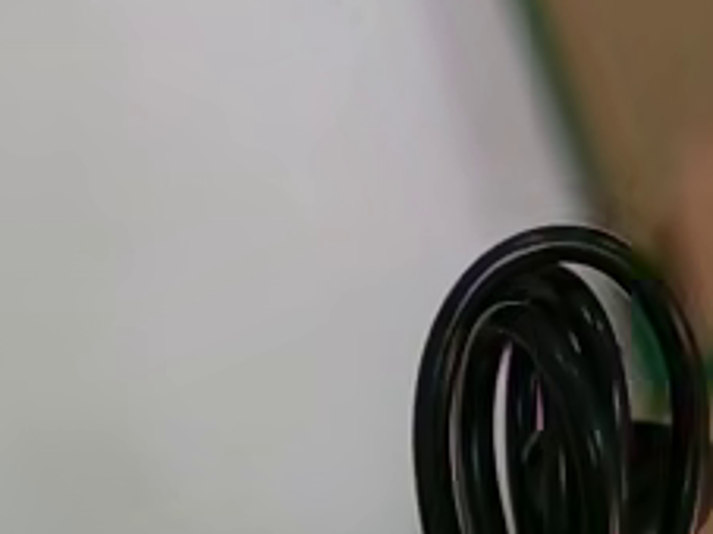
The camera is 38 centimetres above the work surface.
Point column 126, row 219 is 0 centimetres above the work surface.
